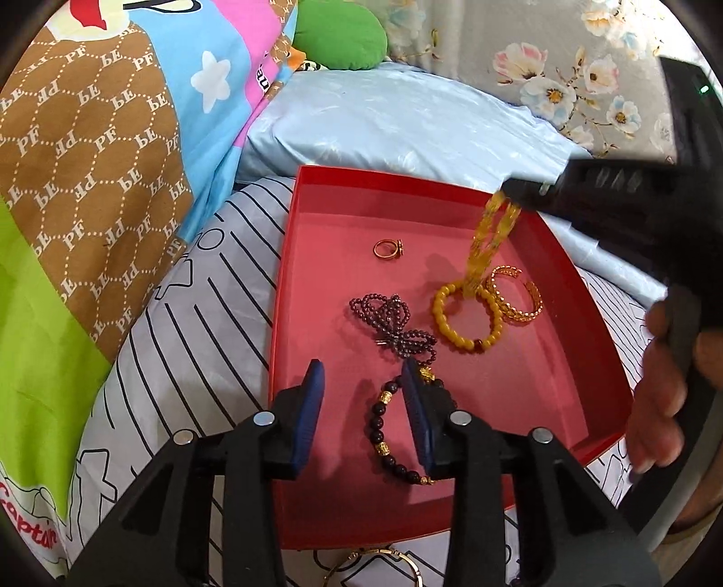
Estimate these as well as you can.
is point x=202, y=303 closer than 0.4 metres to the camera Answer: Yes.
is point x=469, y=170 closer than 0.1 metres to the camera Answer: No.
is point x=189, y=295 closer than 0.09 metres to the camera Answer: No.
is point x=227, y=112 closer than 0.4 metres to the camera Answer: Yes.
